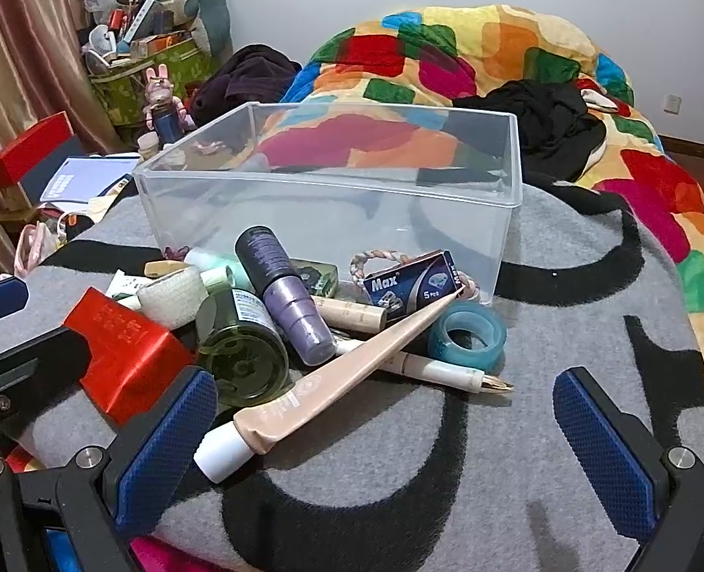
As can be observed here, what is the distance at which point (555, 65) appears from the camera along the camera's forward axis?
2.408 ft

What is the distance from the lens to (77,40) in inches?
54.42

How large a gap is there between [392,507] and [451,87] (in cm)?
84.4

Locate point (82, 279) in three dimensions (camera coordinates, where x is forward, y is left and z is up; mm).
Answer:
(285, 228, 2)

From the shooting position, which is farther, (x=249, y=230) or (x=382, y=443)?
(x=249, y=230)

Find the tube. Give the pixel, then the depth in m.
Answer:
(324, 386), 0.169 m

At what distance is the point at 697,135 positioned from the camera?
137.5 centimetres

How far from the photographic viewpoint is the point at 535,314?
0.222 meters

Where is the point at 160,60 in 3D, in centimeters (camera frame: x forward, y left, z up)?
(139.6, 85.1, 94.7)

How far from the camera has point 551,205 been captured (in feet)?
0.952

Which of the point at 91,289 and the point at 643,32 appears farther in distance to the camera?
the point at 643,32

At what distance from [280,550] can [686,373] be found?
230 mm

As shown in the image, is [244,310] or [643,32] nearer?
[244,310]

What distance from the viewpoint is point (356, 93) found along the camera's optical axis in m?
0.735

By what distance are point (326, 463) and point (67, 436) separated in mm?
151

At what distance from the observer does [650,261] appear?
237 millimetres

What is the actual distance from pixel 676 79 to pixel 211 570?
7.227 feet

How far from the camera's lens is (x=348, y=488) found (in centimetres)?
15.3

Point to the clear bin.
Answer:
(339, 191)
